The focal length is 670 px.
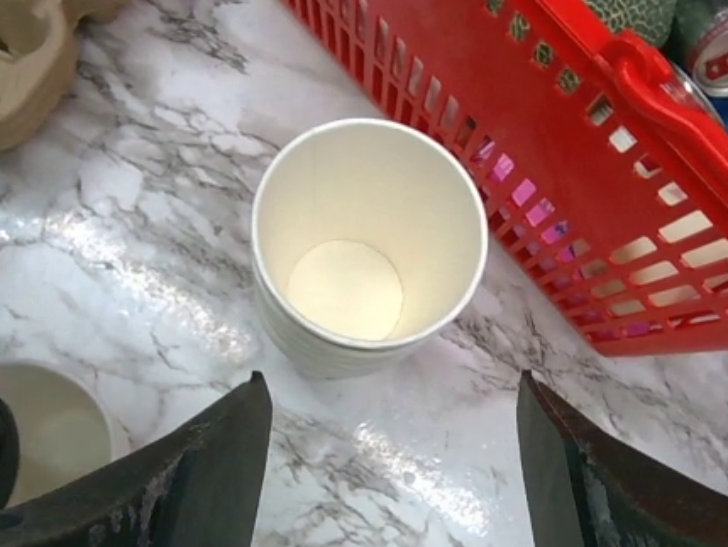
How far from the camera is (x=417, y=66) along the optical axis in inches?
15.10

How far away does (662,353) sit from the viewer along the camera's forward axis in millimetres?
367

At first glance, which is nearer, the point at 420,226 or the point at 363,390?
the point at 420,226

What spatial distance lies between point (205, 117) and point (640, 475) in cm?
43.0

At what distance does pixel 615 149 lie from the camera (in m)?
0.277

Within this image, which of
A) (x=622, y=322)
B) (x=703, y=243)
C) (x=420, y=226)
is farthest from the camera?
(x=622, y=322)

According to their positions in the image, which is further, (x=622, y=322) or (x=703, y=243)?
(x=622, y=322)

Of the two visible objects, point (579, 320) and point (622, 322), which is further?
point (579, 320)

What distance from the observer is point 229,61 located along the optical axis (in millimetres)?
483

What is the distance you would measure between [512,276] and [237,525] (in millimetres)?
365

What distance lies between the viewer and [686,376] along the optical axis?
1.495 feet

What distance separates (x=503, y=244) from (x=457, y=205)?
19.1cm

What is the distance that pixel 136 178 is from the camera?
451 millimetres

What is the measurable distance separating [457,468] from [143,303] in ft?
0.739

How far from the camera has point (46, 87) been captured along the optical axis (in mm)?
396

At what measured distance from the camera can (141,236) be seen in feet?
1.445

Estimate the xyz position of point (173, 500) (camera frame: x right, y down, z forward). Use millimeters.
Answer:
(-26, 31, 91)

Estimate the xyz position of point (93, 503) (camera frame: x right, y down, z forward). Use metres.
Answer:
(-0.033, 0.029, 0.083)

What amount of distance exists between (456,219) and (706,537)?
218mm

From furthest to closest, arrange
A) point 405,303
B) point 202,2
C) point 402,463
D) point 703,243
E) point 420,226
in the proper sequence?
point 202,2 > point 402,463 > point 405,303 > point 420,226 > point 703,243

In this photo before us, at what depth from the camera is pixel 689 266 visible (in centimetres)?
28.9

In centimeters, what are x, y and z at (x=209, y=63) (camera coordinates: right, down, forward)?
(-10.7, -14.6, 48.1)

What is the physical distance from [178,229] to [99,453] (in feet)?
0.481
